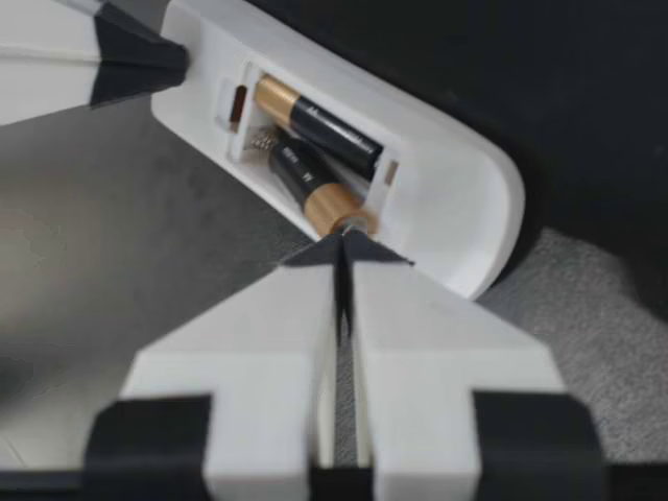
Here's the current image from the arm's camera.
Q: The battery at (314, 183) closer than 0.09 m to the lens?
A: No
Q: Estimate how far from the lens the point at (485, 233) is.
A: The camera is 16.6 cm from the point at (485, 233).
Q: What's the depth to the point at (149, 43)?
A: I'd estimate 19.4 cm.
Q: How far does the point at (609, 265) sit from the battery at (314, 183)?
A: That's roughly 7.8 cm.
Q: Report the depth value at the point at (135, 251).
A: The point at (135, 251) sits about 30.7 cm away.
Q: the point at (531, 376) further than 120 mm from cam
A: No
